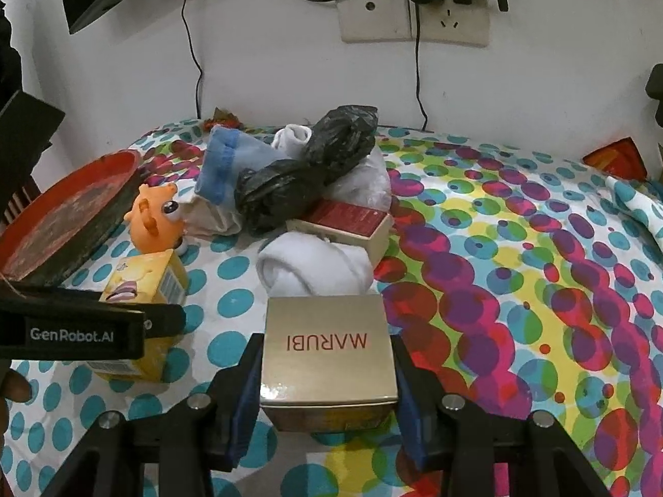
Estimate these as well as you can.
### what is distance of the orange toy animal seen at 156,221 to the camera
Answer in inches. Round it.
Approx. 8 inches

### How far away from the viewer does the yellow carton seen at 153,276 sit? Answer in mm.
Approx. 177 millimeters

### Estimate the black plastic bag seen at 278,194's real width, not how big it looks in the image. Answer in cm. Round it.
Approx. 4 centimeters

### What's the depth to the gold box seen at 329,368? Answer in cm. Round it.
Approx. 10 centimeters

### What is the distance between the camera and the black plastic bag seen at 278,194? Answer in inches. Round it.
Approx. 7 inches

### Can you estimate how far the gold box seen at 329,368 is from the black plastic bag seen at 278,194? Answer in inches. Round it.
Approx. 4 inches

